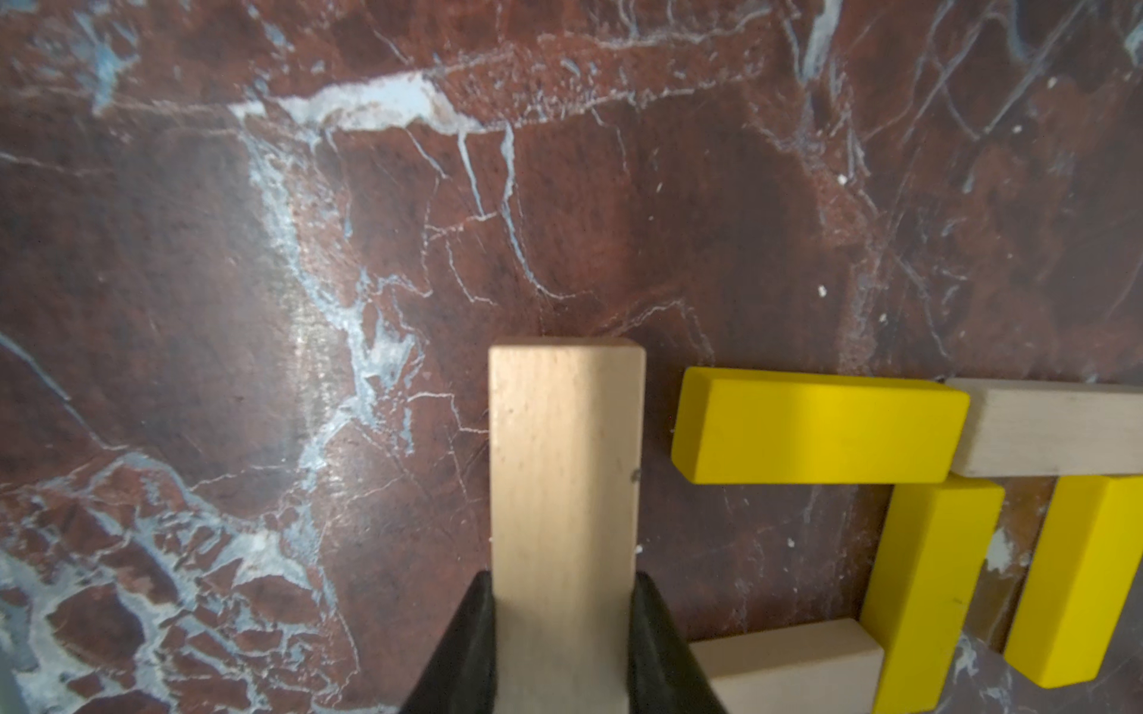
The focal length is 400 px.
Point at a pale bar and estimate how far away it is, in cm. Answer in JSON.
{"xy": [787, 667], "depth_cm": 14.0}
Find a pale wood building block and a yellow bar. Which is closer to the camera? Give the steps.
Pale wood building block: at (567, 495), depth ≈ 7.8 cm
Yellow bar: at (817, 426), depth ≈ 12.0 cm
Compare the depths: 7.8 < 12.0
Closer: pale wood building block
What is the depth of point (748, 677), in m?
0.14
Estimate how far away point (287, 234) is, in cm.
9.8
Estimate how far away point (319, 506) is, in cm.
11.4
